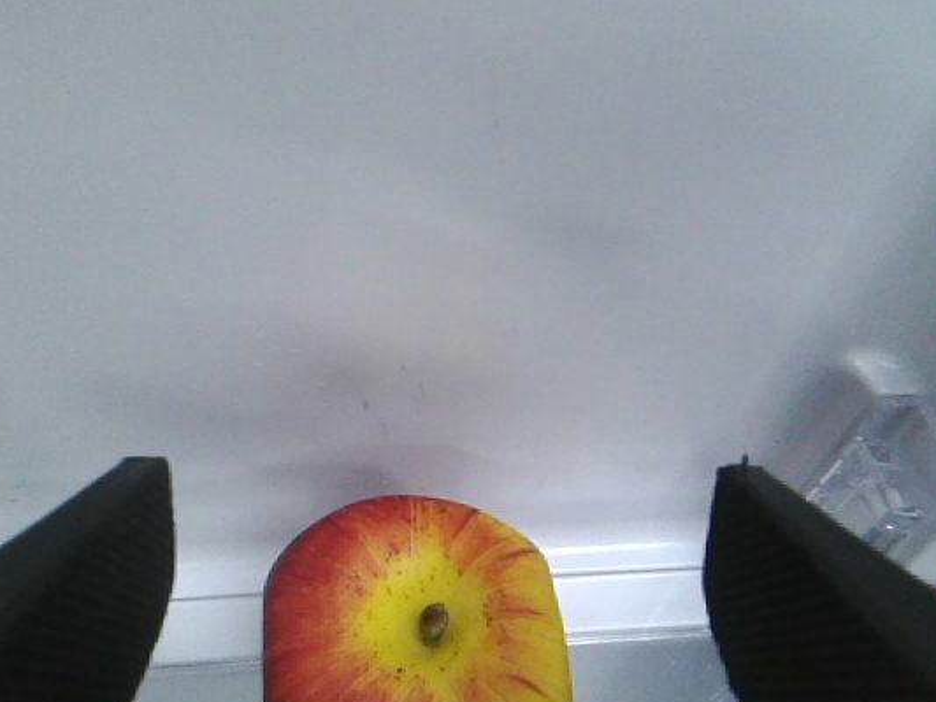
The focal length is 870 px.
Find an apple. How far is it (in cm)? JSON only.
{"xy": [417, 643], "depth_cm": 18.0}
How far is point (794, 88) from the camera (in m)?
0.17
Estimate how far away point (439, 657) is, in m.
0.18
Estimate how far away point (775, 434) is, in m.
0.24
